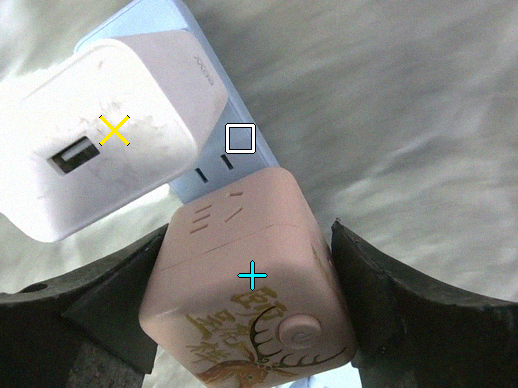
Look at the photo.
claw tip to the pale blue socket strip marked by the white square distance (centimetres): 4.4
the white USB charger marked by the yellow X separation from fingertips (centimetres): 8.8
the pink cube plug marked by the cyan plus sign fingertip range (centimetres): 6.4
